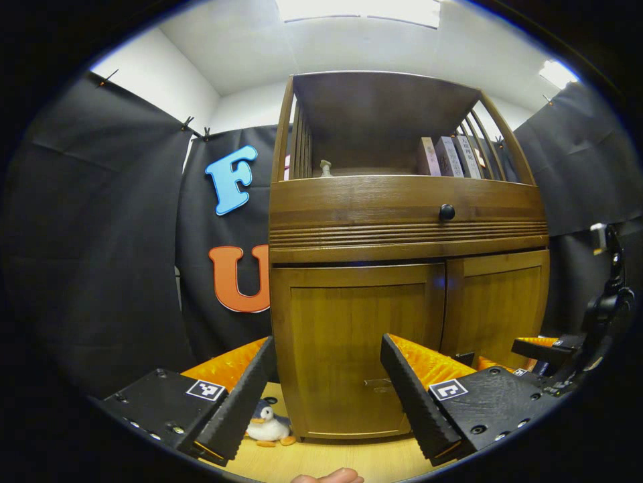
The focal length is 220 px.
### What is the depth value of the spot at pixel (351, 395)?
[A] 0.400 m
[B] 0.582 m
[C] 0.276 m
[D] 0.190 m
[C]

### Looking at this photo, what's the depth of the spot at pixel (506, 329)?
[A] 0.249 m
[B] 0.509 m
[A]

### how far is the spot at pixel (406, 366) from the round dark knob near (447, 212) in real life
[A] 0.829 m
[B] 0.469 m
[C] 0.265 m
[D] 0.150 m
[C]

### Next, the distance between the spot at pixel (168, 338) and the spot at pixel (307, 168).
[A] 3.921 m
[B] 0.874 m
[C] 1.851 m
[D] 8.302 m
[B]

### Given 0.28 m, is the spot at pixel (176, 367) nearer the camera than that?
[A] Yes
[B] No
[B]

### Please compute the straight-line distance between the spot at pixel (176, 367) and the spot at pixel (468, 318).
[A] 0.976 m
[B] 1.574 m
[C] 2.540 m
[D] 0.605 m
[A]

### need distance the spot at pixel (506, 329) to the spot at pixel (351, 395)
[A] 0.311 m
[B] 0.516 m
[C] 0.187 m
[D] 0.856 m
[A]

